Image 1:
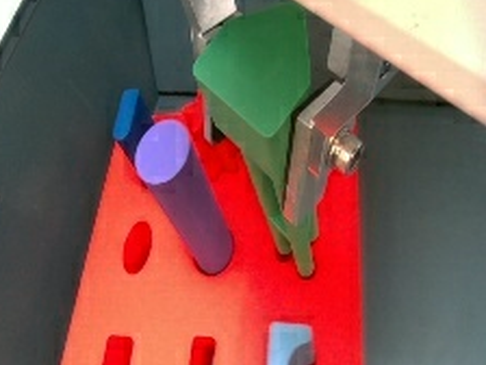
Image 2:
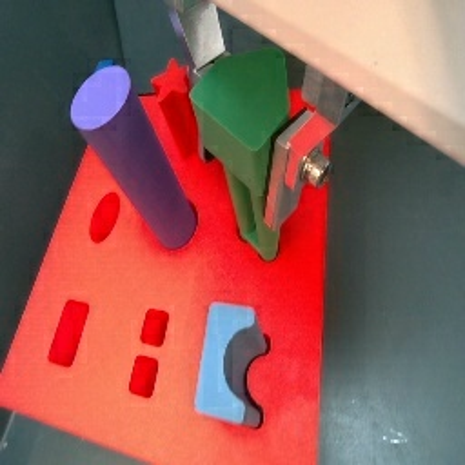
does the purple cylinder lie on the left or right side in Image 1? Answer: left
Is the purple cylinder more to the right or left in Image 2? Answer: left
